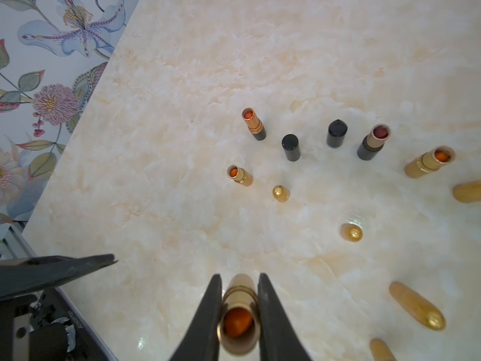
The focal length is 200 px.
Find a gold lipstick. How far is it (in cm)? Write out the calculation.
Pixel: (239, 316)
Edge pixels: (221, 310), (259, 318)
Span in pixels = √((259 − 221)² + (318 − 310)²) = 39 px
Physical span ≈ 1.4 cm
Distance from the camera = focal length × physical span ÷ span in pixels = 200 × 1.4 ÷ 39 = 7.2 cm
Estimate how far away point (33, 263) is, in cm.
13.4
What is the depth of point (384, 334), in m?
0.21
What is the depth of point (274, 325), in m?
0.07
